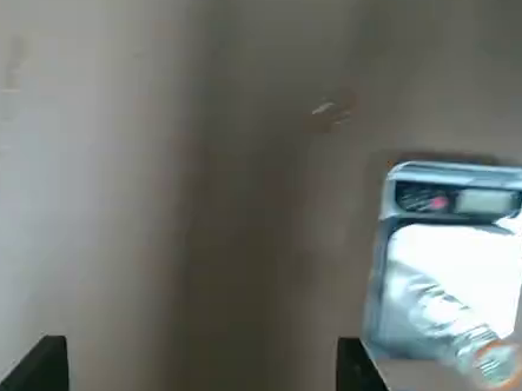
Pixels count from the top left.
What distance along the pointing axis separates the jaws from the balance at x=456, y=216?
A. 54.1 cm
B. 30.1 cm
B
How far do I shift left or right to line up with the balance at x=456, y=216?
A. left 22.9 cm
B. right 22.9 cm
B
